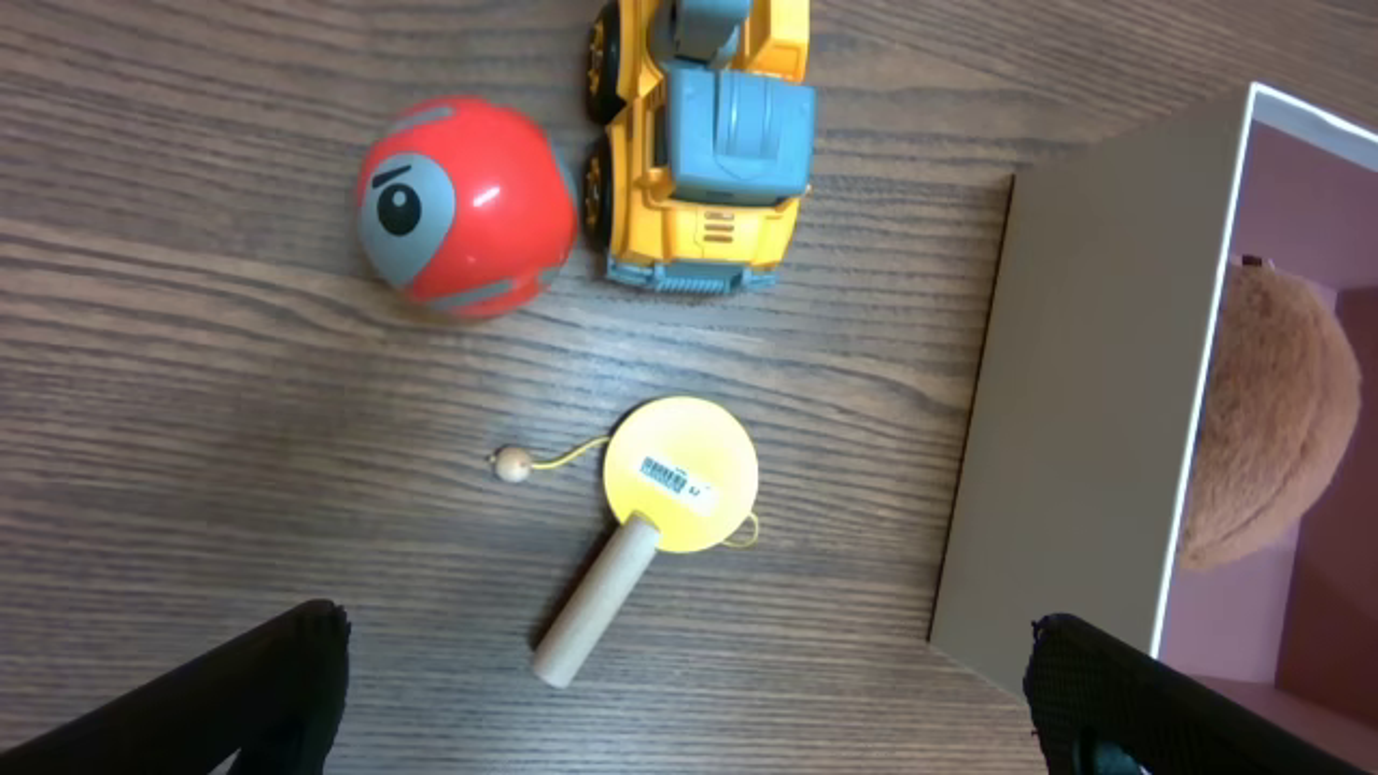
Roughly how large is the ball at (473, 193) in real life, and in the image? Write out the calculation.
Actual size ≈ 5.4 cm
Endpoints: (419, 302), (514, 112)
Size in pixels = √((514 - 419)² + (302 - 112)²) = 212 px
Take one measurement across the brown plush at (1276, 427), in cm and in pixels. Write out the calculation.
Actual size ≈ 8.4 cm
Endpoints: (1255, 550), (1303, 283)
Size in pixels = √((1303 - 1255)² + (550 - 283)²) = 271 px
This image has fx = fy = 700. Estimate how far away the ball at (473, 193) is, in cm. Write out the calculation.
Distance from the camera = focal length · actual size / size in pixels = 700 · 5.4 / 212 = 17.8 cm
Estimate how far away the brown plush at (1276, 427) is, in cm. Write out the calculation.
Distance from the camera = focal length · actual size / size in pixels = 700 · 8.4 / 271 = 21.7 cm
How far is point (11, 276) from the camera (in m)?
0.190
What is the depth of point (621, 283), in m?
0.236
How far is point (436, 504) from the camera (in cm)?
22.1
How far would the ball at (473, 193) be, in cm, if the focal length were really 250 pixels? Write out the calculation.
Distance from the camera = focal length · actual size / size in pixels = 250 · 5.4 / 212 = 6.4 cm
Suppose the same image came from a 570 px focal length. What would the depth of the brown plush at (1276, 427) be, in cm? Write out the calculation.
Distance from the camera = focal length · actual size / size in pixels = 570 · 8.4 / 271 = 17.7 cm
